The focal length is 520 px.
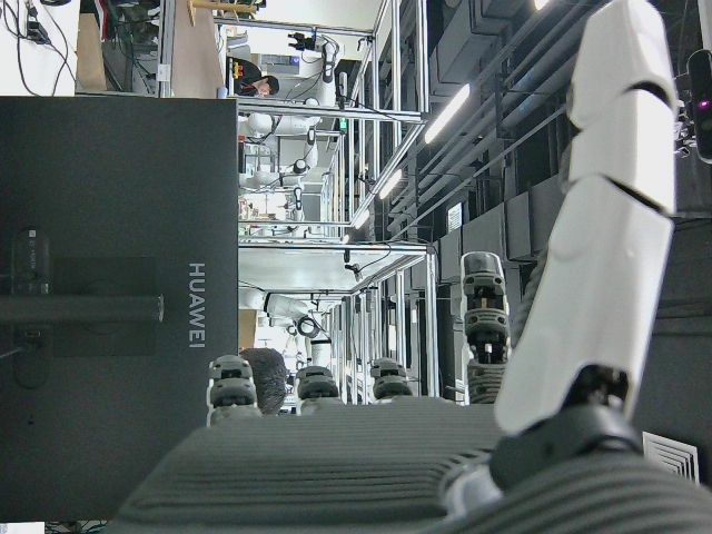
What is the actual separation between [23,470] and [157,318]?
0.273m

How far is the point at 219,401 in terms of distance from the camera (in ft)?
0.642

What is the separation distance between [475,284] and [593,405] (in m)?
0.132

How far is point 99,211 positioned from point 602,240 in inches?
26.70

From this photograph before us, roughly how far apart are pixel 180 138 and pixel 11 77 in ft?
1.629

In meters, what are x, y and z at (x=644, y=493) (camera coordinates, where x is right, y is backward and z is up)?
(0.031, -0.056, -0.024)

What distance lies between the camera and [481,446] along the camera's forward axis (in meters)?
0.082

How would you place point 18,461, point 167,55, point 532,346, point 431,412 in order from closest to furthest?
point 532,346, point 431,412, point 18,461, point 167,55

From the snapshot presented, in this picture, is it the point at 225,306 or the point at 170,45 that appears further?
the point at 170,45

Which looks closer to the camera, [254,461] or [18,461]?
[254,461]

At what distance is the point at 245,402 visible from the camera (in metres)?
0.198

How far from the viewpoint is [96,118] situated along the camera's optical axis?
65.0cm

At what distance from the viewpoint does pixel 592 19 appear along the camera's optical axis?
9.2cm

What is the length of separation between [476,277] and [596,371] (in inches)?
5.25

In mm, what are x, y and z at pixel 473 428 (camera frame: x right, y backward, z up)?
(20, -89, -27)

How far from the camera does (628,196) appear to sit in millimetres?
74

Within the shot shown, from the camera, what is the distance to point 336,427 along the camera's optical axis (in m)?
0.088

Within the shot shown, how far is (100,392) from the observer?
645 millimetres

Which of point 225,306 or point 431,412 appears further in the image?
point 225,306

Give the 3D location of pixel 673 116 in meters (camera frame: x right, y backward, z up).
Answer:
(0.050, -0.082, 0.024)

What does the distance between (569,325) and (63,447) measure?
72.5cm

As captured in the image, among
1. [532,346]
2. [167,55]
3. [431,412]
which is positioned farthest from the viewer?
[167,55]

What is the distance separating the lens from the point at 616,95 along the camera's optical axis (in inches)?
3.16
